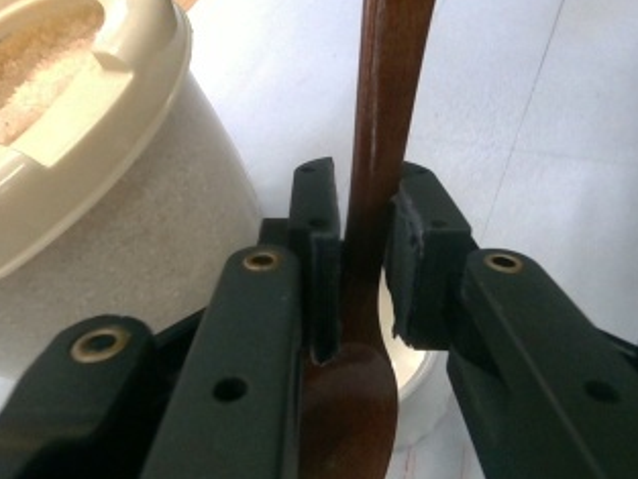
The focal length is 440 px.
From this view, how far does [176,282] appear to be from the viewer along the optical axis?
200mm

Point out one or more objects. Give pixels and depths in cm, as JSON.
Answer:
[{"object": "brown wooden spoon", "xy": [384, 117], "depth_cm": 8.7}]

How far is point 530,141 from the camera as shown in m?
0.264

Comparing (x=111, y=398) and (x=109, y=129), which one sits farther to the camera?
(x=109, y=129)

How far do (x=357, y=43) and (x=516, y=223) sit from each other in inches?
8.77

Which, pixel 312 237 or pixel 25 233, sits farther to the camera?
pixel 25 233

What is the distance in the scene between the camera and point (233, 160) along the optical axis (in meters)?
0.235

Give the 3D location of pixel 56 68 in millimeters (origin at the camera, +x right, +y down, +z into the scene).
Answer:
(-135, -88, 228)

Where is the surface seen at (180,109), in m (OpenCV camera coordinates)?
(-0.058, -0.054, 0.185)

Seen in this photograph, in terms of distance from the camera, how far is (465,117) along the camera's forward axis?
11.45 inches

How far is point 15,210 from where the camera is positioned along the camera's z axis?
0.129 meters

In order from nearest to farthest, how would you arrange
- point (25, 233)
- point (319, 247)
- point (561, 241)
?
1. point (319, 247)
2. point (25, 233)
3. point (561, 241)

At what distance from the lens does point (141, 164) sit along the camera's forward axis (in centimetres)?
16.5

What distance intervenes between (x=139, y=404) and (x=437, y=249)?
0.184 ft

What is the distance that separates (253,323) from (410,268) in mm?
37

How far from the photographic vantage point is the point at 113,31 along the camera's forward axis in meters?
0.152

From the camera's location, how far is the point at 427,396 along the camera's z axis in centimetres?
19.8

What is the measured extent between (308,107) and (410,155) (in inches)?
4.05
